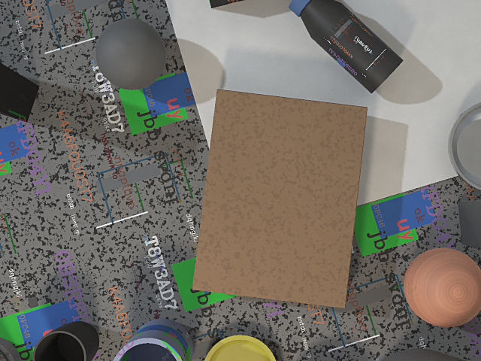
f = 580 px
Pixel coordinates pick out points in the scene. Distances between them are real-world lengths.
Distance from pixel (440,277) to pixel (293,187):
14.9 centimeters
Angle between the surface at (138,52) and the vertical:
66°
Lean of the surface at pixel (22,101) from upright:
0°
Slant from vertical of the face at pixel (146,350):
90°
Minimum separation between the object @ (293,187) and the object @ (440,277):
5.2 centimeters
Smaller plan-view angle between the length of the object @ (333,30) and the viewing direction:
48°
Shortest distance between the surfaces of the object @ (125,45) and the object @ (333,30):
12.4 centimeters
